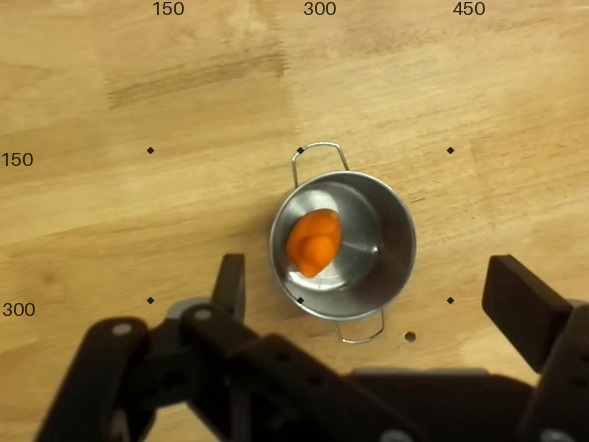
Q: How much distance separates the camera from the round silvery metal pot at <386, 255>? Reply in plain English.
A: The round silvery metal pot at <386, 255> sits 33.3 cm from the camera.
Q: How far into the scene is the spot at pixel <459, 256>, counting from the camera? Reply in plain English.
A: The depth of the spot at pixel <459, 256> is 36.6 cm.
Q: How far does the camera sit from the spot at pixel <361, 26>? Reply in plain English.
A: Measured from the camera, the spot at pixel <361, 26> is 34.2 cm away.
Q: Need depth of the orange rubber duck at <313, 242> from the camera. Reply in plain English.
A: The orange rubber duck at <313, 242> lies at roughly 29.8 cm from the camera.
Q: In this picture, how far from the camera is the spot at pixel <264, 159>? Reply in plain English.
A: The distance between the lens and the spot at pixel <264, 159> is 34.2 cm.
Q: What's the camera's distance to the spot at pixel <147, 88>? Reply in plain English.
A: From the lens, the spot at pixel <147, 88> is about 32.8 cm away.
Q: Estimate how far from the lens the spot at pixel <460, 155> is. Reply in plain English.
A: The depth of the spot at pixel <460, 155> is 35.9 cm.
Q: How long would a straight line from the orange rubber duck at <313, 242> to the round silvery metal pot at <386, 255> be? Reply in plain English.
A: The segment joining the orange rubber duck at <313, 242> and the round silvery metal pot at <386, 255> has a length of 6.6 cm.
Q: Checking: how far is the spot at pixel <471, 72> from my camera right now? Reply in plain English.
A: Relative to the camera, the spot at pixel <471, 72> sits at a depth of 35.4 cm.
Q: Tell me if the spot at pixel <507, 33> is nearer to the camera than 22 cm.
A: No.
